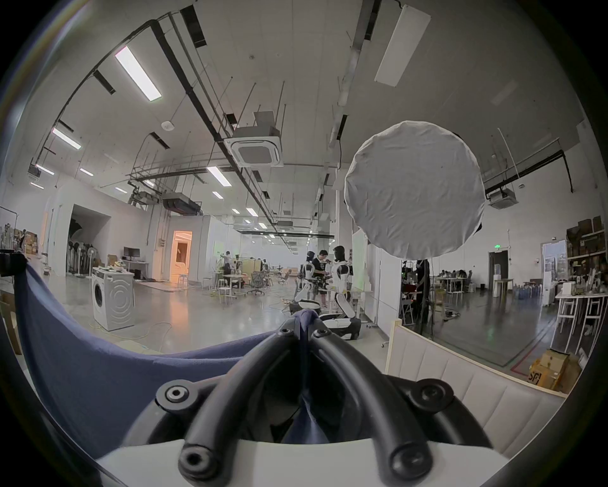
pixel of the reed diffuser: Not visible
can see the round white diffuser: Yep
the spot at pixel (226,309) camera distance: 4.1 meters
camera range to the spot at pixel (303,103): 3.7 meters
